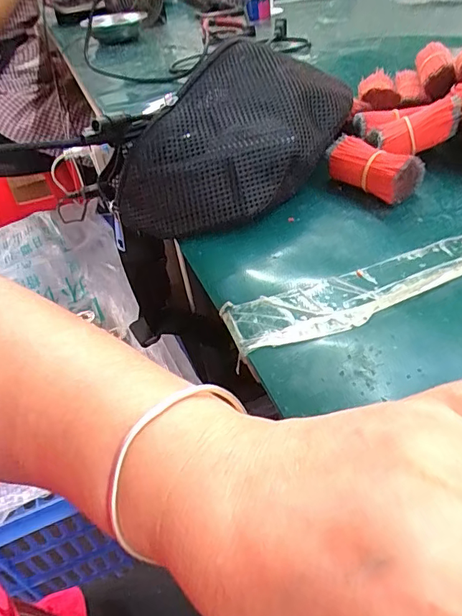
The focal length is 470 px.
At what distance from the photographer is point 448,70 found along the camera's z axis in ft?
1.429

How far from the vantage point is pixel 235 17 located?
975 mm

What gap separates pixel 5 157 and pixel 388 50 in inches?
34.96

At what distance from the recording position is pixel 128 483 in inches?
6.51

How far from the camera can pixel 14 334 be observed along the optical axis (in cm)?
22.1

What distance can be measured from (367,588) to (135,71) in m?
0.777

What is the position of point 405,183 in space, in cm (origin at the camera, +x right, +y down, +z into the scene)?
(13.4, -9.6, 36.1)

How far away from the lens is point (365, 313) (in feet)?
0.936

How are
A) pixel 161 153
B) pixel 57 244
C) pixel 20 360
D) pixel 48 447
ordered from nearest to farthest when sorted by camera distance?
pixel 48 447, pixel 20 360, pixel 161 153, pixel 57 244

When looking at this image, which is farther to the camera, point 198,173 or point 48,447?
point 198,173

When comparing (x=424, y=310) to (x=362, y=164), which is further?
(x=362, y=164)

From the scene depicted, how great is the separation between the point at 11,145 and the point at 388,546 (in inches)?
50.75

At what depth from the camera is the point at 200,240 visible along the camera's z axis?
0.360 metres

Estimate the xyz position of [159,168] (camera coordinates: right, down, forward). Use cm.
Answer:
(-5.2, -10.2, 34.6)

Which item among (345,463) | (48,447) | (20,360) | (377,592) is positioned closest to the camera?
(377,592)

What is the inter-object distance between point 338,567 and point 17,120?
46.73 inches

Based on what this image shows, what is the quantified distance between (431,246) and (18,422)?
0.277 metres

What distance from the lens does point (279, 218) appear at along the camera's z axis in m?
0.369

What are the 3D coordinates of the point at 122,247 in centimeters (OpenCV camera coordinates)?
(-9.5, -5.3, 41.4)

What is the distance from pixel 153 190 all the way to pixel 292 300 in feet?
0.460

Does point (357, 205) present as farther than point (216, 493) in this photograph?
Yes

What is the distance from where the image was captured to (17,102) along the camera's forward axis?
3.360 feet

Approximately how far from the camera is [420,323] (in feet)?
0.902
